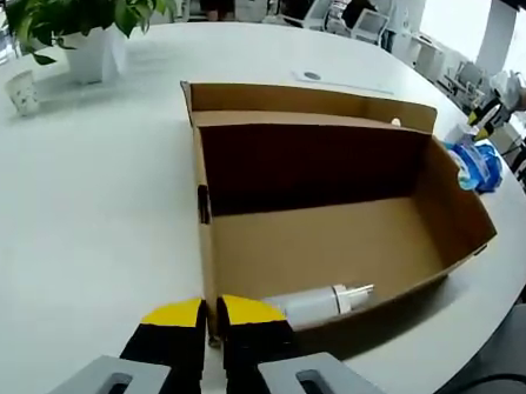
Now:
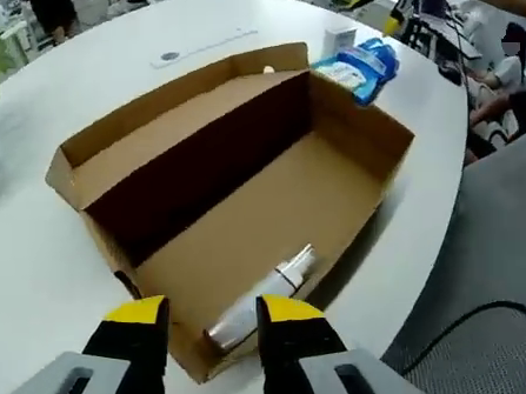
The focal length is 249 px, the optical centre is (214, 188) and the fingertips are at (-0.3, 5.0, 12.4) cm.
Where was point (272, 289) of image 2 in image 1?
[320, 305]
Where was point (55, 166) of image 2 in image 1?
[184, 90]
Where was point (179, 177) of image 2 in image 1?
[288, 157]
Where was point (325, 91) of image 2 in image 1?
[438, 156]
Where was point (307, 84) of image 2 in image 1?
[426, 143]
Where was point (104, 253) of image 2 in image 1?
[197, 167]
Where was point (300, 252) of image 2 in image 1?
[361, 287]
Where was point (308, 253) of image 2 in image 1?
[367, 291]
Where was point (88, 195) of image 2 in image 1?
[204, 124]
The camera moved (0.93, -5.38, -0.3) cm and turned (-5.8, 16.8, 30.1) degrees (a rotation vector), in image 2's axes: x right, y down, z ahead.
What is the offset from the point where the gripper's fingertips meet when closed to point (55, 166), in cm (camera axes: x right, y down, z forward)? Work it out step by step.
Same point in image 1: (184, 90)
Lens distortion: large, but it has little effect on this depth
With the camera's turn undone = (184, 90) rotated by (5.8, -16.8, -30.1) degrees = (43, 101)
Shift in y = 101 − 166 = -65 px
Pixels from centre = 101 − 188 = -87 px
Depth = (focal length × move down − pixels from centre × move ahead) ÷ shift = (249 × (-5.38) − (-87) × (-0.3)) ÷ (-65) = (-1339.62 − 26.1) ÷ (-65) = -1365.72 ÷ (-65) = 21.0 cm
Right of the camera ≈ -15.7 cm
Down from the camera ≈ -2.2 cm
From the fingertips = (right, down, depth) − fingertips = (-15.7, -2.2, 21.0) − (-0.3, 5.0, 12.4) = (-15.4, -7.2, 8.6) cm
If I closed now, would that point be between the fingertips? no
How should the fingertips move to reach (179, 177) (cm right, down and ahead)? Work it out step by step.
Same point in image 1: (288, 157)
Lens distortion: small
With the camera's turn undone = (288, 157) rotated by (5.8, -16.8, -30.1) degrees = (185, 119)
Shift in y = 119 − 177 = -58 px
Pixels from centre = 119 − 188 = -69 px
Depth = (focal length × move down − pixels from centre × move ahead) ÷ shift = (249 × (-5.38) − (-69) × (-0.3)) ÷ (-58) = (-1339.62 − 20.7) ÷ (-58) = -1360.32 ÷ (-58) = 23.5 cm
Right of the camera = (x − centre x) × depth ÷ focal length = (179 − 214) × 23.5 ÷ 249 = -3.3 cm
Down from the camera = (y − centre y) × depth ÷ focal length = (177 − 188) × 23.5 ÷ 249 = -1.0 cm
From the fingertips = (right, down, depth) − fingertips = (-3.3, -1.0, 23.5) − (-0.3, 5.0, 12.4) = (-3.0, -6.0, 11.1) cm
If I closed now, would that point be between the fingertips? no
